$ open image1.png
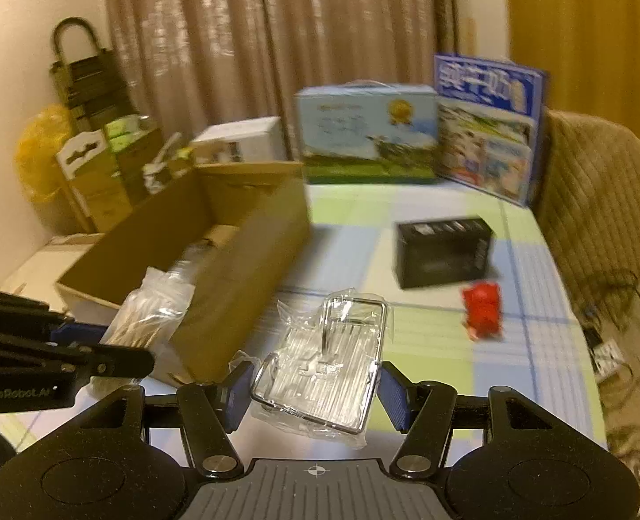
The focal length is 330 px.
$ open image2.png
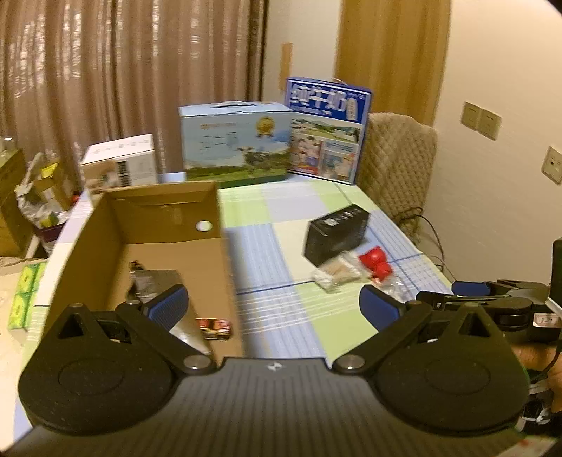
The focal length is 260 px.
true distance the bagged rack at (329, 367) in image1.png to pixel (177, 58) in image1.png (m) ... 1.917
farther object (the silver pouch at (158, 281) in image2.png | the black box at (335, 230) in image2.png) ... black box
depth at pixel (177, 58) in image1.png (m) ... 1.441
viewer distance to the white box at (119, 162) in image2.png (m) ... 0.506
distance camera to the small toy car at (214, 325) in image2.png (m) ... 0.333
